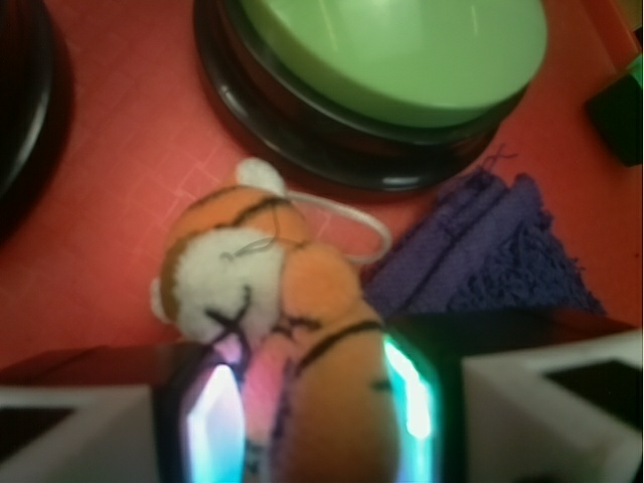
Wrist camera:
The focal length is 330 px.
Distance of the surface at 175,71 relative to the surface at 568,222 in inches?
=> Straight line: 5.2 inches.
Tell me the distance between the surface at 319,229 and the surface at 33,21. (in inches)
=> Somewhere around 3.2 inches.
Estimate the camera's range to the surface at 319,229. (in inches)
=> Maybe 3.4 inches.
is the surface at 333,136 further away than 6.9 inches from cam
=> no
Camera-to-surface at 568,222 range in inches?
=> The camera is 4.2 inches from the surface at 568,222.
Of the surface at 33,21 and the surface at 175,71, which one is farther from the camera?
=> The more distant is the surface at 175,71.
